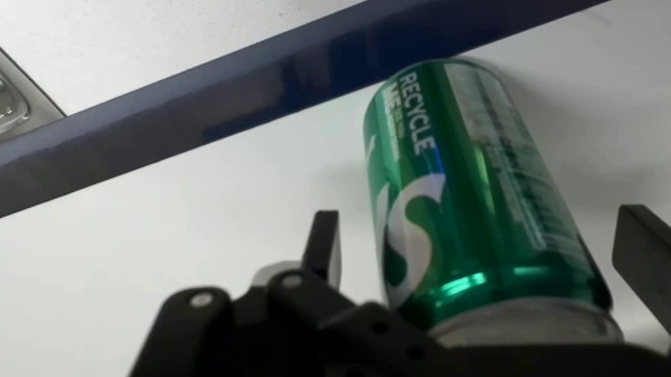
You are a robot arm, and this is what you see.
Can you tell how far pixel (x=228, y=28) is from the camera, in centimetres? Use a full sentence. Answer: The camera sees pixel (x=228, y=28) at a depth of 86.2 cm.
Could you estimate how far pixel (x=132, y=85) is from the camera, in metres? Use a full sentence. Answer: In camera coordinates, pixel (x=132, y=85) has a depth of 0.939 m.
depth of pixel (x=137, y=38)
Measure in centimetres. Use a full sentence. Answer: Along the camera's viewing axis, pixel (x=137, y=38) is 87.3 cm out.
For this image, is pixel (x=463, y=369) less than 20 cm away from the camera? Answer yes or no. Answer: yes
